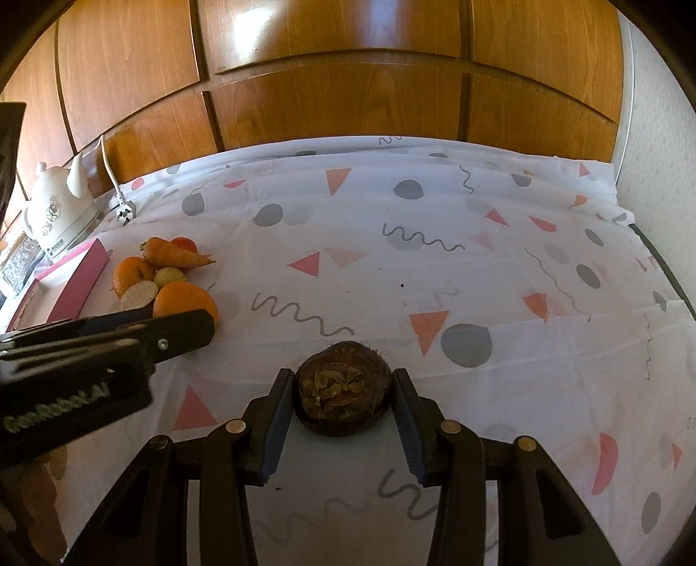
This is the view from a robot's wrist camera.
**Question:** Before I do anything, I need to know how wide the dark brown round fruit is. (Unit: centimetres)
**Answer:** 4.1

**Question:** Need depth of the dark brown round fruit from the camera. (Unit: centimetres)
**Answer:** 9.8

